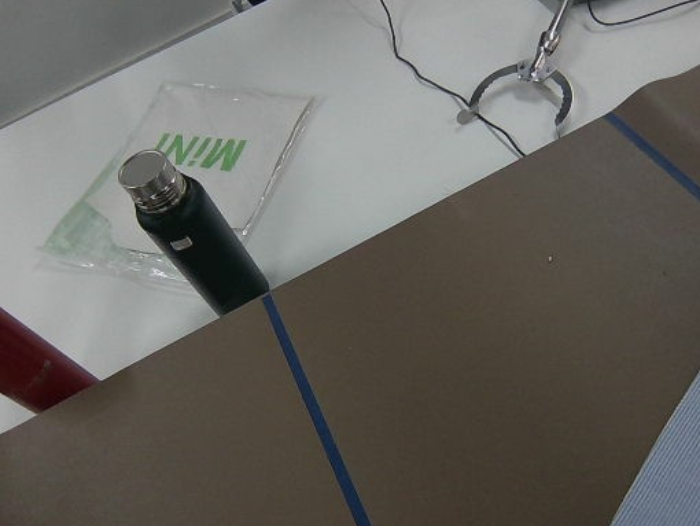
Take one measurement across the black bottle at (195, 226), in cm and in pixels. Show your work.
Real size ≈ 6.5 cm
Edges: (164, 250), (218, 210)
Apparent size = √((218 - 164)² + (250 - 210)²) = 67 px
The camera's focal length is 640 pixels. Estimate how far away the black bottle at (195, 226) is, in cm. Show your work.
Distance from the camera = focal length · real size / apparent size = 640 · 6.5 / 67 = 62.1 cm
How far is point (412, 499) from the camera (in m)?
0.492
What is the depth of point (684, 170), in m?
0.607
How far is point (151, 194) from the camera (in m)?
0.578
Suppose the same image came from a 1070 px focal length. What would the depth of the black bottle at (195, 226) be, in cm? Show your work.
Distance from the camera = focal length · real size / apparent size = 1070 · 6.5 / 67 = 103.8 cm
